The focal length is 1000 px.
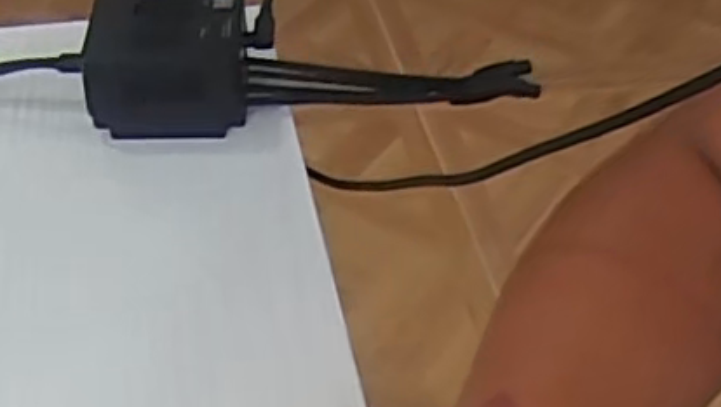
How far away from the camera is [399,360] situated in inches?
49.55

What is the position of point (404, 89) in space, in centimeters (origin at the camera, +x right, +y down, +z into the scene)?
(2.5, -6.3, 55.3)

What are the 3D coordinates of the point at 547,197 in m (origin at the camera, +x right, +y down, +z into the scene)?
(0.290, -0.010, 1.549)

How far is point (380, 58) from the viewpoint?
2.099 m

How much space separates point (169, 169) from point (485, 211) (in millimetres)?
1020

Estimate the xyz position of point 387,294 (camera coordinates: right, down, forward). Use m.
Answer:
(0.036, 0.122, 1.333)

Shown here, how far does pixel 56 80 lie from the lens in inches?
20.43

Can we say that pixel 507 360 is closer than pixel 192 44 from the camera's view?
Yes

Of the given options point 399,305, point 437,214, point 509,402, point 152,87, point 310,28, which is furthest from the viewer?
point 310,28

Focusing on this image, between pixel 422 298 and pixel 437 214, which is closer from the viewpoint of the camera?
pixel 422 298

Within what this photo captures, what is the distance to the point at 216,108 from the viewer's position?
50.2cm

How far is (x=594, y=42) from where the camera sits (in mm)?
1911

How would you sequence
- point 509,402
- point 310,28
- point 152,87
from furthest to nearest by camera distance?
point 310,28
point 152,87
point 509,402

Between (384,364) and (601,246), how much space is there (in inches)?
35.10

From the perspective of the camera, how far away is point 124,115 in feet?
1.632

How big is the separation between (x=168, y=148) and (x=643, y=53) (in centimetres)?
157.5

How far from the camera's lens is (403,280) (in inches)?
53.78

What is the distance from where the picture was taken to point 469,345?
1.317 m

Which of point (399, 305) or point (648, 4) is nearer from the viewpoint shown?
point (399, 305)

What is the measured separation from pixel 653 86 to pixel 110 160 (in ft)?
5.161

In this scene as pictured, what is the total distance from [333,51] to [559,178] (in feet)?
2.022

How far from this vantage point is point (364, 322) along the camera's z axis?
1.292 m
